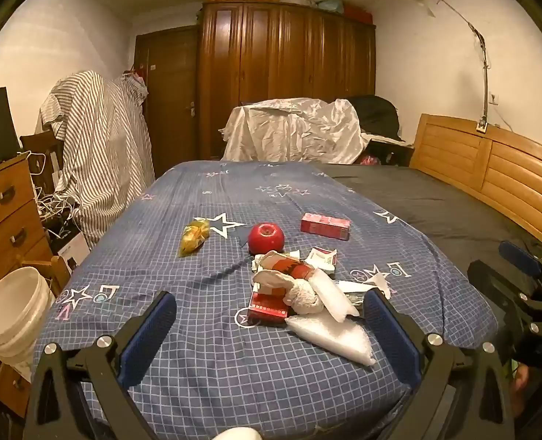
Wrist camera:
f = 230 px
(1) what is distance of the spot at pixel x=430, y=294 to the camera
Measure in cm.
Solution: about 33.8 cm
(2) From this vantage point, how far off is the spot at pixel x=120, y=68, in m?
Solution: about 1.612 m
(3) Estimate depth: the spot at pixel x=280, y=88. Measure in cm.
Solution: about 188.1 cm
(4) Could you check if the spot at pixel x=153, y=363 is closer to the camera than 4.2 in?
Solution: nope
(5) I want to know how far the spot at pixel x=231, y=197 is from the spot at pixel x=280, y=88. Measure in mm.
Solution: about 1654 mm
